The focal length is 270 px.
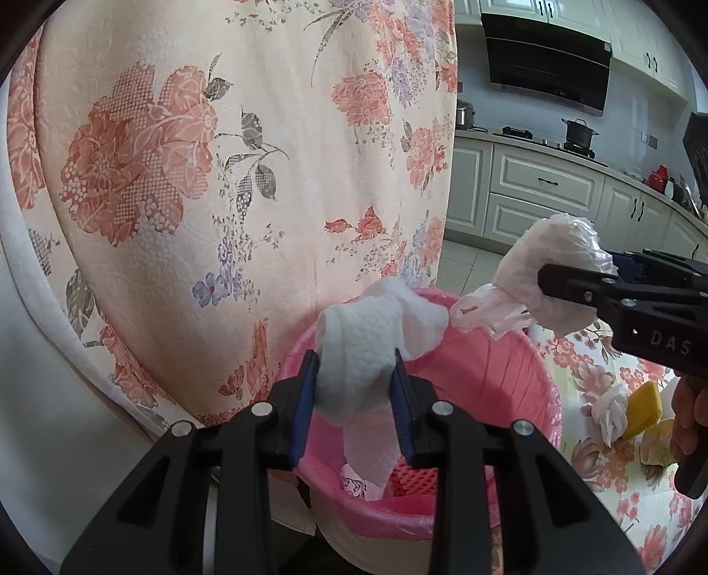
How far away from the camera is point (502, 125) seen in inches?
60.31

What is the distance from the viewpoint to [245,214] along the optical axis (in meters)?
0.190

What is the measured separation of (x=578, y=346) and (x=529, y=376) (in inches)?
7.01

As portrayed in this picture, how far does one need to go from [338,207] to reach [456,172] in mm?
1561

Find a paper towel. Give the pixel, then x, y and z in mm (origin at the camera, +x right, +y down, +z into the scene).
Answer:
(368, 353), at (6, 24, 106)

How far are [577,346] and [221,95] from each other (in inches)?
19.13

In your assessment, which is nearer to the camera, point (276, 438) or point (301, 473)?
point (276, 438)

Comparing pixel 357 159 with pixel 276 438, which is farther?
pixel 357 159

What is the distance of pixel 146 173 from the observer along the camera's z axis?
9.5 cm

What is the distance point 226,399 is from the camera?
0.167 metres

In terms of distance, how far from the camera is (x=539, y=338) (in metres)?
0.312

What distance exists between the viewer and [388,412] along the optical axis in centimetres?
11.4

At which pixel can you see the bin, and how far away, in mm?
(522, 353), 223 mm

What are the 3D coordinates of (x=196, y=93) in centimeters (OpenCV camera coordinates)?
(-8.4, -10.6, 9.9)

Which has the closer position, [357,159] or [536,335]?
[357,159]

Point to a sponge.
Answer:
(644, 405)

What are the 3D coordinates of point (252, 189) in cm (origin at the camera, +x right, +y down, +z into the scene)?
(-7.7, -7.9, 19.0)

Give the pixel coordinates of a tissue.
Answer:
(612, 408)

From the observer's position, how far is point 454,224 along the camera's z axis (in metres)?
1.735

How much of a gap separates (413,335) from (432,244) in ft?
1.689

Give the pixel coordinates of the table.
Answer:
[588,446]

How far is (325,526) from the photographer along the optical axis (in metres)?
0.241
